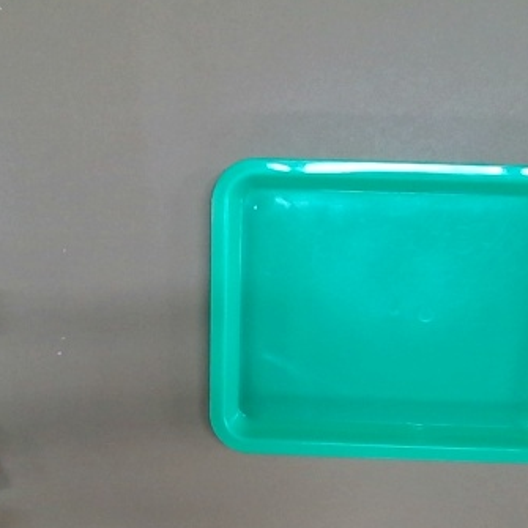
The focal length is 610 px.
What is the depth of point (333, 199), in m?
0.54
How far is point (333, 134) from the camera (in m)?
0.53
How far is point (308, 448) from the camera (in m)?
0.56
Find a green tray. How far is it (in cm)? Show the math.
Position in the image: (404, 303)
Opposite edges: (401, 457), (409, 163)
Span in the image = sqrt((409 - 401)^2 + (457 - 163)^2) = 294 px
Real span ≈ 26.1 cm
Depth = focal length * real span / span in the image = 610 * 26.1 / 294 = 54.2 cm
